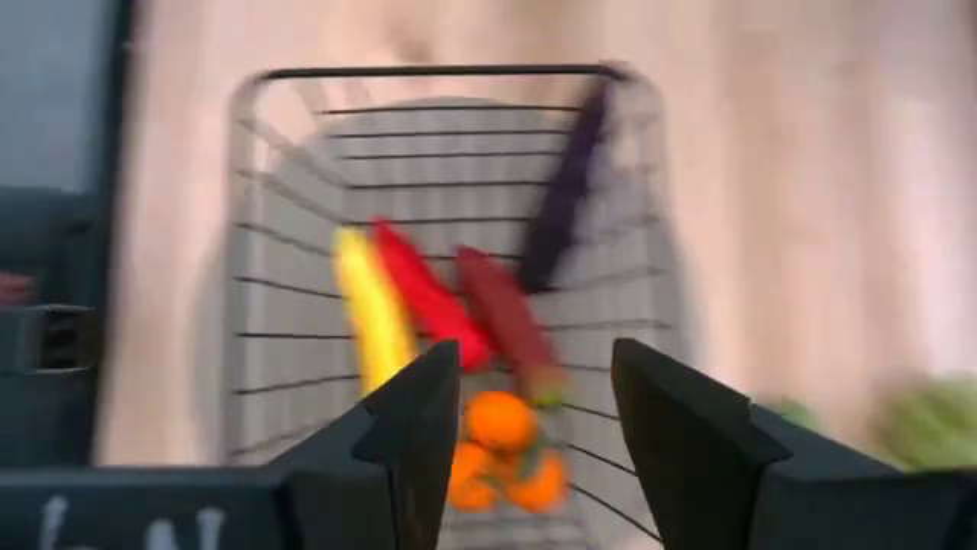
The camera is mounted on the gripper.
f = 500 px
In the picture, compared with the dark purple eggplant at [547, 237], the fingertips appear lower.
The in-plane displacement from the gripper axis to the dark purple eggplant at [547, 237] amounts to 2.7 centimetres to the right and 3.4 centimetres down.
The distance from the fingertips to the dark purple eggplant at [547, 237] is 21.3 centimetres.
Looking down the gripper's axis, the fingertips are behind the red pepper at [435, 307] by 20.7 centimetres.
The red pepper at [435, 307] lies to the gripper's left.
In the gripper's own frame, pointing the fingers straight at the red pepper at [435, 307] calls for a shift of 4.6 centimetres to the left and 8.2 centimetres down.
